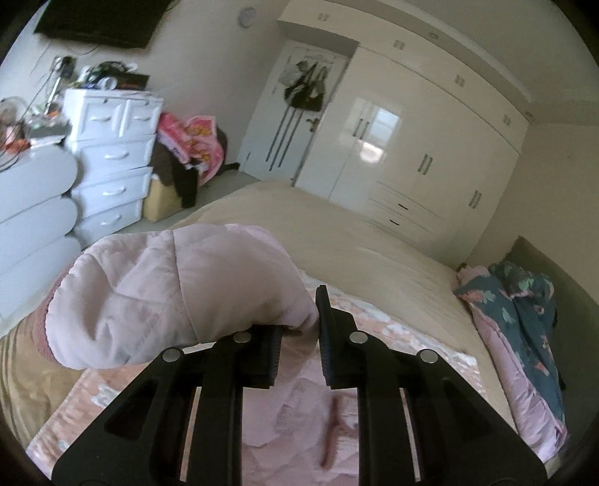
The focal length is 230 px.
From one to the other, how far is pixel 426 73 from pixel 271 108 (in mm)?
2030

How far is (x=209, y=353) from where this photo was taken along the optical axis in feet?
0.221

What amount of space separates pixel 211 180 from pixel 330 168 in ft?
4.329

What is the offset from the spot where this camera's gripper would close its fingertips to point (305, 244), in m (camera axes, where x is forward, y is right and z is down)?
(0.769, 0.024, -0.011)

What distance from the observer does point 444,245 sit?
7.902 ft

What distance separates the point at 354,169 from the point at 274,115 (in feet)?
4.460

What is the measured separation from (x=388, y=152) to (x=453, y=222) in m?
1.147

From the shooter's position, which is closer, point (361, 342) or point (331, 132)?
point (361, 342)

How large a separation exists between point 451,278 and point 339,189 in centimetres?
150.7

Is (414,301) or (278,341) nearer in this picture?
(278,341)

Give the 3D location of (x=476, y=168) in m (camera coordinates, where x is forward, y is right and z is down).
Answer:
(1.992, 2.036, -0.800)

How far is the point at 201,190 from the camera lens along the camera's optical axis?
2.057m

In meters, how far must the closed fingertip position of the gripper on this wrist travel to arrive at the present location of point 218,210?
0.781

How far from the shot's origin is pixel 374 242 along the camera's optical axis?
4.205ft

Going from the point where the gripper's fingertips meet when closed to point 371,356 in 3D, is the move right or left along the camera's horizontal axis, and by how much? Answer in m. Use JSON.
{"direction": "right", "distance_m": 0.024}

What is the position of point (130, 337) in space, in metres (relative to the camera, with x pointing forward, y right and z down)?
(0.070, -0.071, 0.041)

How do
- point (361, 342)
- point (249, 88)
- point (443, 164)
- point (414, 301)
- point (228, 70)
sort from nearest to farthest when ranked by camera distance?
point (361, 342) → point (414, 301) → point (228, 70) → point (443, 164) → point (249, 88)

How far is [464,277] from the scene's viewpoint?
1.302 metres

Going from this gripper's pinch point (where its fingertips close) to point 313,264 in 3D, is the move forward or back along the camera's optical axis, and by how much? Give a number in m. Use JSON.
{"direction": "forward", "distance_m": 0.669}

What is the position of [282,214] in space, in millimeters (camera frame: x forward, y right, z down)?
(1062, -79, -109)

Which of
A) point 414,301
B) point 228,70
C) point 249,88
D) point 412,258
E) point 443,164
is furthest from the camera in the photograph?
point 249,88

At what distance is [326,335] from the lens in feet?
0.266

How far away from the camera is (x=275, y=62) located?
8.047ft

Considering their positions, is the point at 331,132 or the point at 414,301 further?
the point at 331,132

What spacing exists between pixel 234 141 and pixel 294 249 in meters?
2.508

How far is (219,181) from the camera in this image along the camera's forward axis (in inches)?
97.46

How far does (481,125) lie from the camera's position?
5.828 ft
